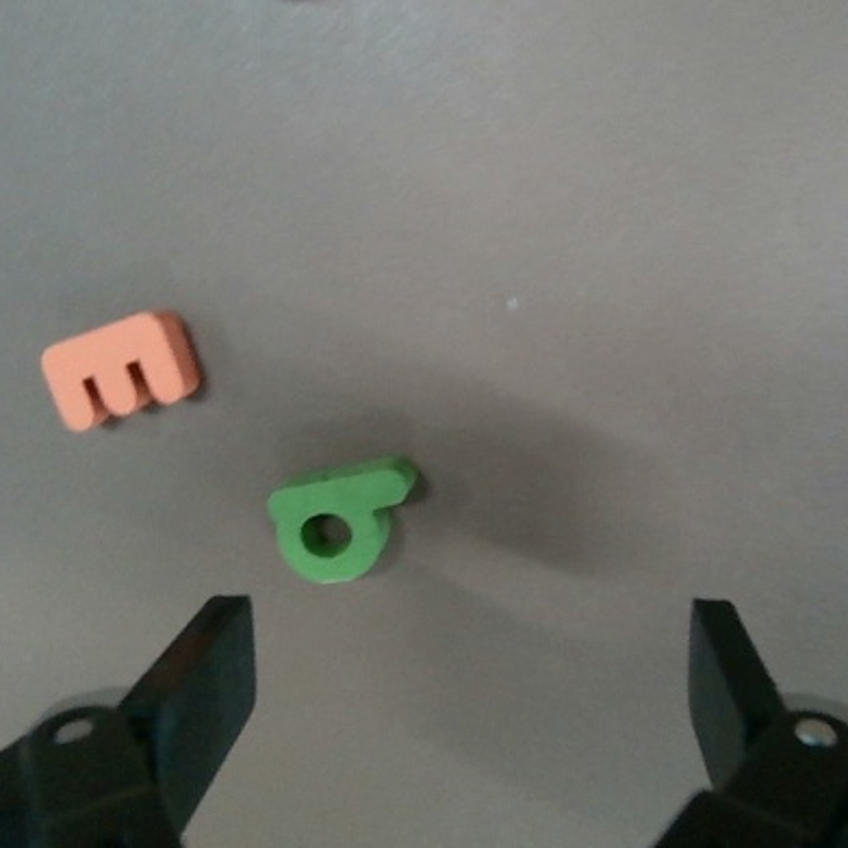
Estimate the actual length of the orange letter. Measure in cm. 3.4 centimeters
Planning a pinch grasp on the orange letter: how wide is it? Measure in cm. 2.1 centimeters
